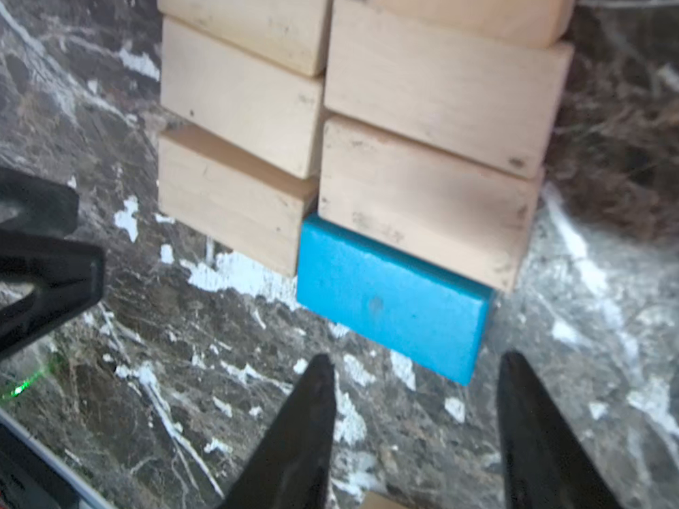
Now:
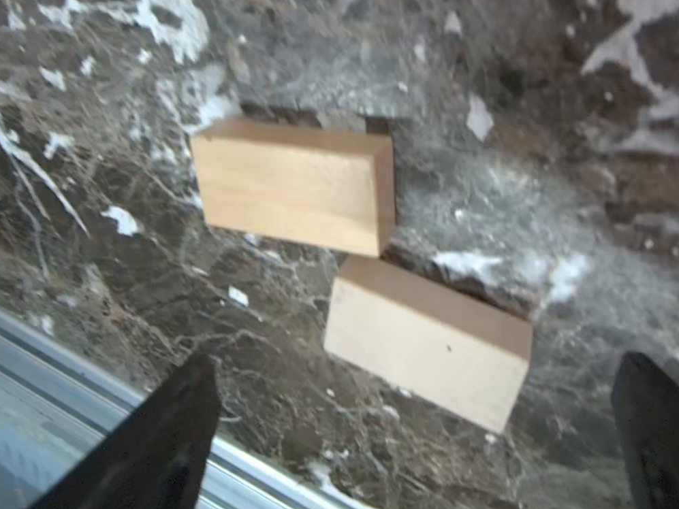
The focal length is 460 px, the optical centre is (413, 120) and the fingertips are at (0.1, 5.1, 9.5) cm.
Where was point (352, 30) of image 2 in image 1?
[492, 479]
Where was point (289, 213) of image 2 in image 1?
out of view
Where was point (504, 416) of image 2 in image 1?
out of view
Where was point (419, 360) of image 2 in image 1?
out of view
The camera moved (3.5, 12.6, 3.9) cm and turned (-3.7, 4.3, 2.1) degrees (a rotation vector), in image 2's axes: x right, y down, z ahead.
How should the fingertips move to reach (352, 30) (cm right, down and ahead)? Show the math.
Match in image 1: (492, 479)
Lens distortion: small, but non-square pixels can throw off triangulation
Depth: about 12.6 cm
Right of the camera: about -1.7 cm
Down from the camera: about -2.3 cm
From the fingertips = (right, down, depth) - fingertips = (-1.7, -2.3, 12.6) - (0.1, 5.1, 9.5) = (-1.8, -7.4, 3.1) cm
Would the fingertips close on that exact spot? no
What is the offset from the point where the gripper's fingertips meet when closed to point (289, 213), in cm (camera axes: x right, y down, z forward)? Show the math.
Match in image 1: out of view, so can't triangulate
Depth: about 13.4 cm
Right of the camera: about -3.6 cm
Down from the camera: about 2.5 cm
From the fingertips = (right, down, depth) - fingertips = (-3.6, 2.5, 13.4) - (0.1, 5.1, 9.5) = (-3.7, -2.6, 3.9) cm
Would the fingertips close on that exact spot? no
